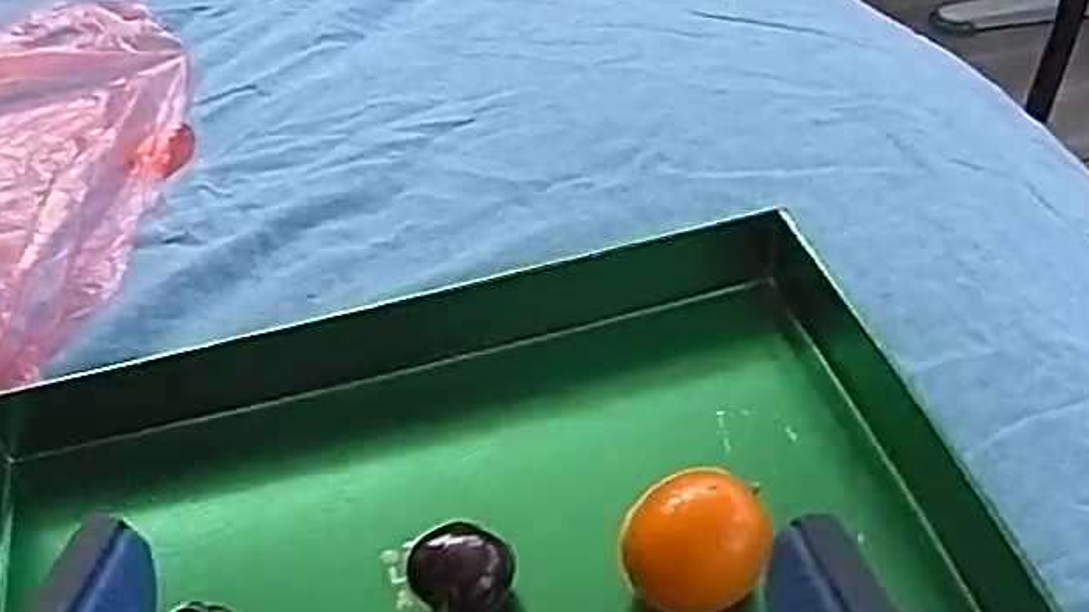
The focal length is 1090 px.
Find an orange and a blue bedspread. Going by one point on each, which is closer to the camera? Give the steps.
Orange: at (690, 540), depth ≈ 27.2 cm
Blue bedspread: at (466, 30), depth ≈ 59.2 cm
Comparison: 27.2 < 59.2
Answer: orange
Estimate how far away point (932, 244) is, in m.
0.39
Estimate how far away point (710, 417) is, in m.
0.35
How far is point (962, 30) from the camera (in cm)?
155.2
